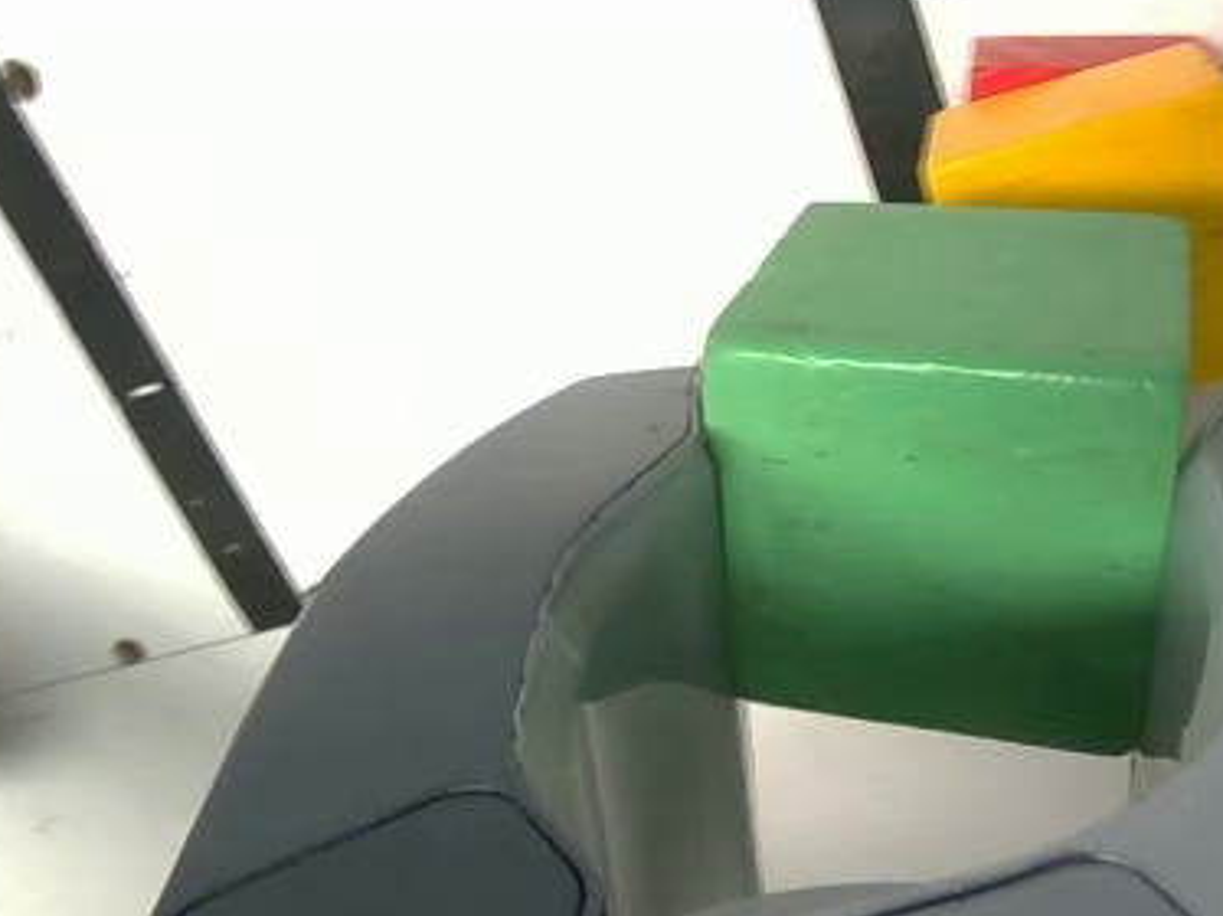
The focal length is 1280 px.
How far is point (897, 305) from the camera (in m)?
0.11
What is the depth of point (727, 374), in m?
0.10
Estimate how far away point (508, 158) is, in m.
0.26
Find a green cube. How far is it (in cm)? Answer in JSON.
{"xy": [949, 472], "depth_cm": 10.3}
